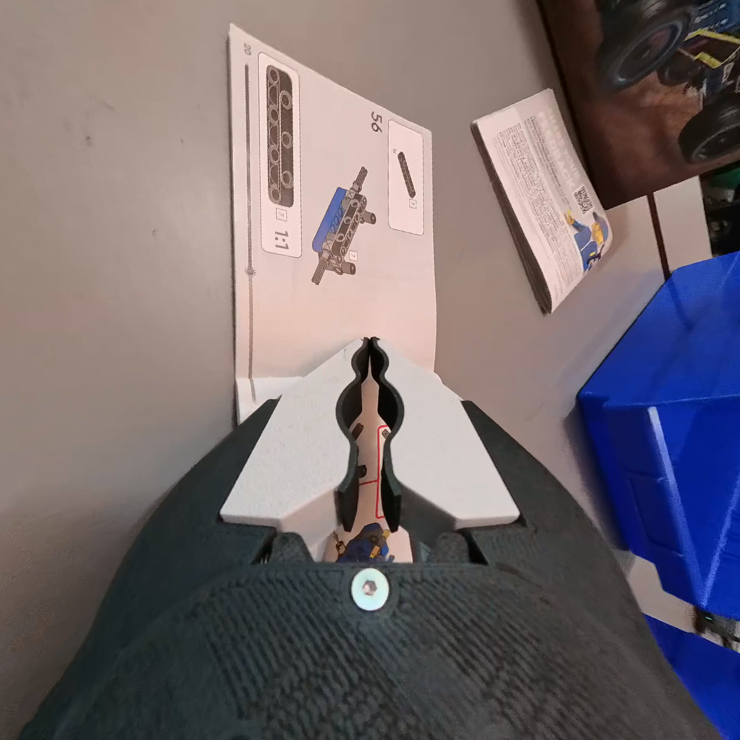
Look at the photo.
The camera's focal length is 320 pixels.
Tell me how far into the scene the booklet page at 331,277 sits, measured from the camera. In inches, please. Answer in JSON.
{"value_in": 5.7}

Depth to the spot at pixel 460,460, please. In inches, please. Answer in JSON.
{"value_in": 3.0}

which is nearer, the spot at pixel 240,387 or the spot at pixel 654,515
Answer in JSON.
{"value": "spot at pixel 240,387"}

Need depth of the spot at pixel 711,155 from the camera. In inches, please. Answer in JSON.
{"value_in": 8.4}

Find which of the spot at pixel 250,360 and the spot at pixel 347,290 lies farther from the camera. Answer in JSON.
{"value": "spot at pixel 347,290"}

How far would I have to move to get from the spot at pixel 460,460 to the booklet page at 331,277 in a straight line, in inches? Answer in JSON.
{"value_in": 4.0}

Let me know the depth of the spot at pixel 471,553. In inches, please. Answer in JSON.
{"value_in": 2.3}

